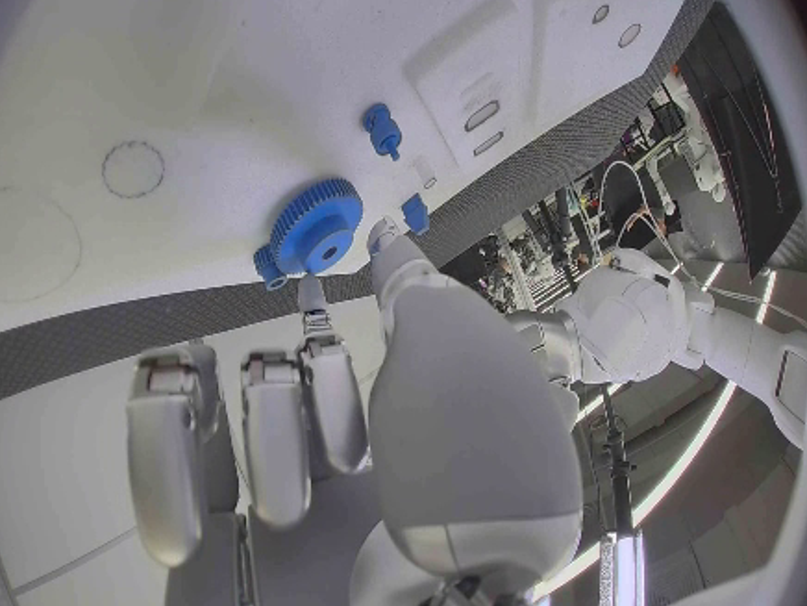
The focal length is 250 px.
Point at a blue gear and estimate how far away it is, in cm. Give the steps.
Pixel: (319, 230)
Edge pixels: (279, 266), (354, 191)
Apparent size = √((354 − 279)² + (266 − 191)²) = 106 px
Real size ≈ 5.6 cm
Distance = focal length × real size / apparent size = 250 × 5.6 / 106 = 13.2 cm
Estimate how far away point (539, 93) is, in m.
0.117
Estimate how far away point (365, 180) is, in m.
0.146
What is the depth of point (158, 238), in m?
0.088
